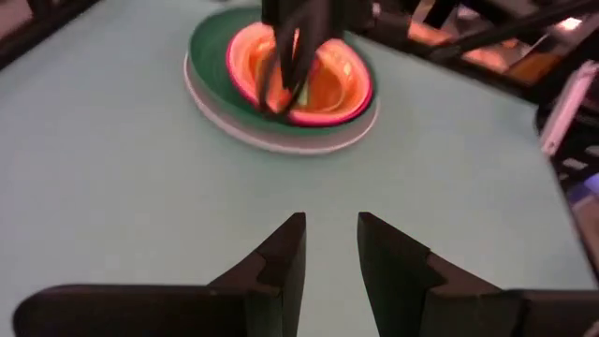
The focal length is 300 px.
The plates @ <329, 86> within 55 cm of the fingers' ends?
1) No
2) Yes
2)
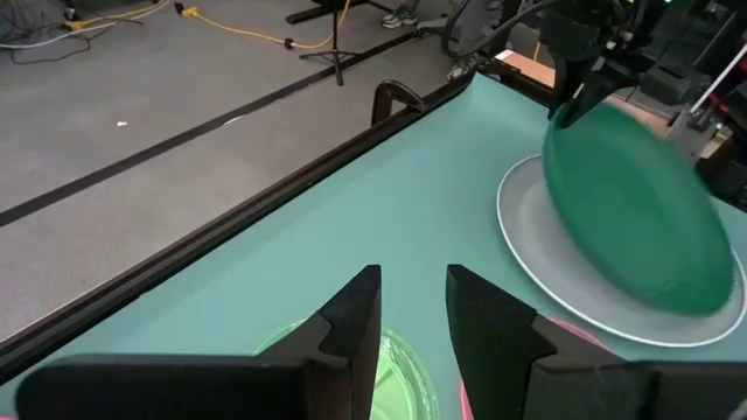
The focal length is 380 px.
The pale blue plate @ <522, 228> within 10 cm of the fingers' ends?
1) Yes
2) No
2)
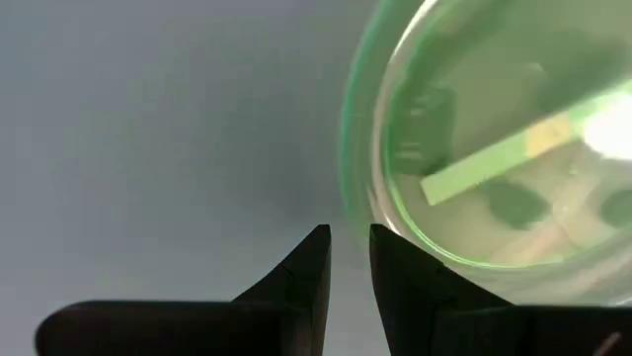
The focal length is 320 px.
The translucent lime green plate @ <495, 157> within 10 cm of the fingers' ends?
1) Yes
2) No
1)
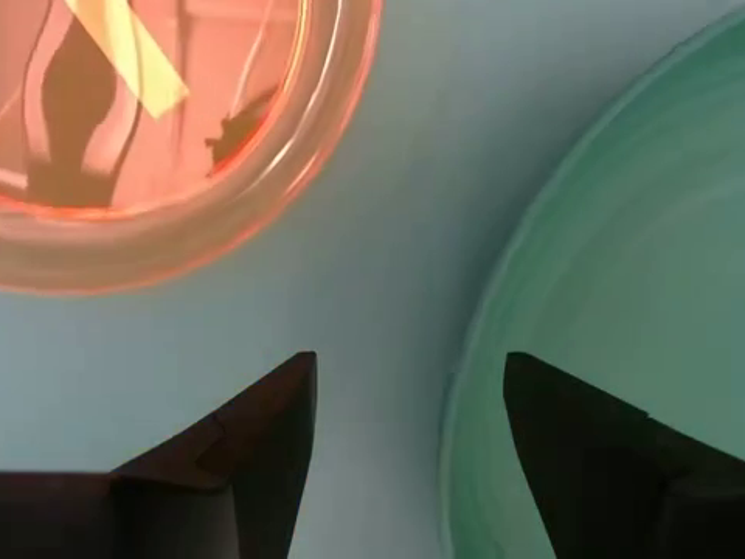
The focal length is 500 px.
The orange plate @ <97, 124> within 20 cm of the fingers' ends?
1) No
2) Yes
2)
